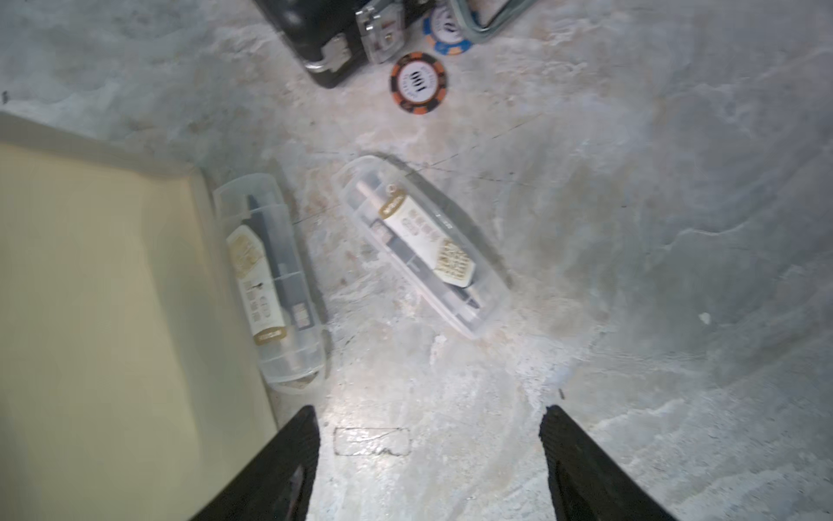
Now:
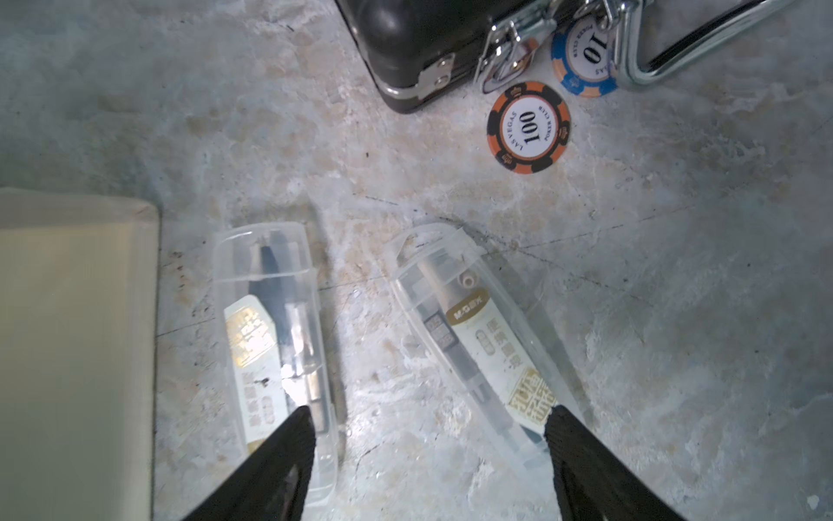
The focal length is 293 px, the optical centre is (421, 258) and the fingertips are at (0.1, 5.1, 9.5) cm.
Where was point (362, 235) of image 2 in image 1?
[317, 179]
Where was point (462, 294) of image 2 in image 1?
[388, 197]
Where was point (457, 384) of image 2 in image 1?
[401, 269]
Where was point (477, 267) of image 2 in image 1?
[401, 182]
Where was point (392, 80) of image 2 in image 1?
[307, 56]
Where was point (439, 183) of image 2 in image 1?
[365, 132]
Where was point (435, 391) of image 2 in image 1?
[390, 284]
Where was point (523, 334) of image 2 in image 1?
[441, 221]
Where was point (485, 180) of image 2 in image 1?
[397, 124]
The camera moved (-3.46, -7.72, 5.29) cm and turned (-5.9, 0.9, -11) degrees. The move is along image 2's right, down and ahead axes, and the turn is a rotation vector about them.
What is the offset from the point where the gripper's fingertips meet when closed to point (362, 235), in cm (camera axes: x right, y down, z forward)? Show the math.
Match in image 1: (317, 179)
Lens distortion: small
With the camera's turn undone = (317, 179) rotated by (5.9, -0.9, 11) degrees = (329, 125)
Parallax in y = 125 - 235 = -110 px
Pixels from centre = 125 - 258 = -133 px
Depth = (focal length × move down - pixels from centre × move ahead) / parallax = (293 × (-7.72) - (-133) × 5.29) / (-110) = (-2261.96 - (-703.57)) / (-110) = -1558.39 / (-110) = 14.2 cm
Right of the camera = (x - centre x) × depth / focal length = (362 - 421) × 14.2 / 293 = -2.9 cm
Down from the camera = (y - centre y) × depth / focal length = (235 - 258) × 14.2 / 293 = -1.1 cm
Offset = (right, down, depth) - fingertips = (-2.9, -1.1, 14.2) - (0.1, 5.1, 9.5) = (-3.0, -6.2, 4.7) cm
If I closed now, would that point be between the fingertips? no
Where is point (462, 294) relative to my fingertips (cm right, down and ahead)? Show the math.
Match in image 1: (388, 197)
Lens distortion: small
With the camera's turn undone = (388, 197) rotated by (5.9, -0.9, 11) degrees = (398, 159)
Parallax in y = 159 - 294 = -135 px
Pixels from centre = 159 - 258 = -99 px
Depth = (focal length × move down - pixels from centre × move ahead) / parallax = (293 × (-7.72) - (-99) × 5.29) / (-135) = (-2261.96 - (-523.71)) / (-135) = -1738.25 / (-135) = 12.9 cm
Right of the camera = (x - centre x) × depth / focal length = (462 - 421) × 12.9 / 293 = 1.8 cm
Down from the camera = (y - centre y) × depth / focal length = (294 - 258) × 12.9 / 293 = 1.6 cm
Offset = (right, down, depth) - fingertips = (1.8, 1.6, 12.9) - (0.1, 5.1, 9.5) = (1.7, -3.5, 3.4) cm
If I closed now, would that point be between the fingertips? no
